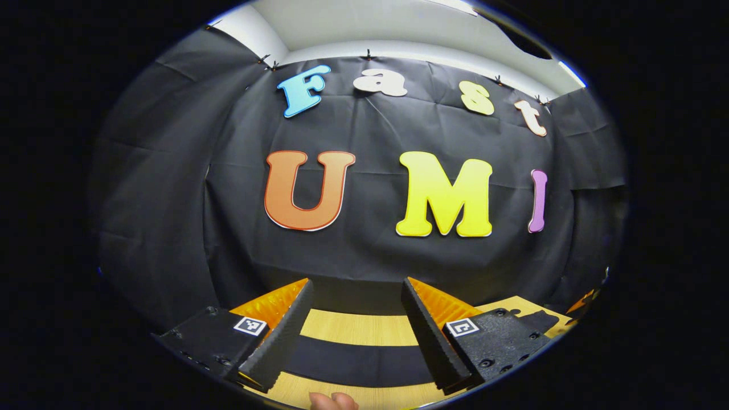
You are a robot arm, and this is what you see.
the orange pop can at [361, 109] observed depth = No orange pop can in view
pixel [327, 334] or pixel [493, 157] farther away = Pixel [493, 157]
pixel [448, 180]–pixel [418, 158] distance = 12.9 cm
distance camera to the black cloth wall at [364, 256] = 52.9 cm
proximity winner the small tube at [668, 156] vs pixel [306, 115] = No small tube in view
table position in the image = [359, 327]
